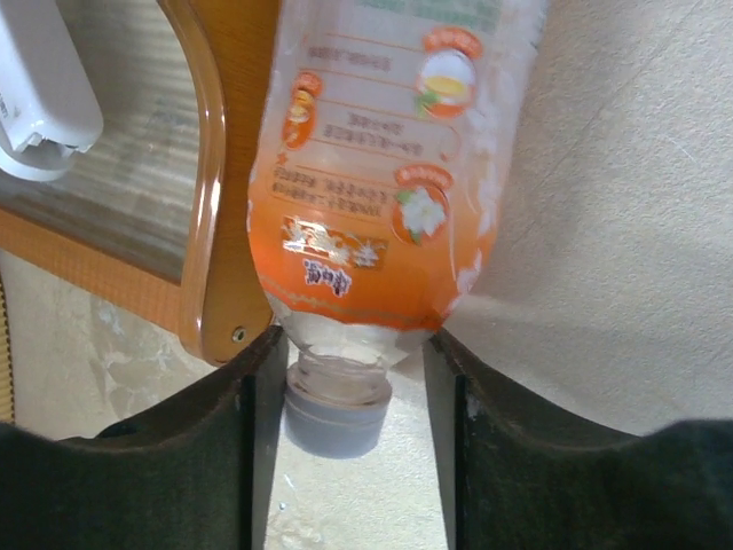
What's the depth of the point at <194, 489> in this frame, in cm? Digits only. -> 6.4
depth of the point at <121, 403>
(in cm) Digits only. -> 24.3
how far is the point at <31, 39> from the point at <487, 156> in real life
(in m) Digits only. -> 0.176
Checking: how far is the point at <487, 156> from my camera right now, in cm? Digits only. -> 11.0
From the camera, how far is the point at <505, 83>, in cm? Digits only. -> 10.8
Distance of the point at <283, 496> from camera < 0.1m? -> No.
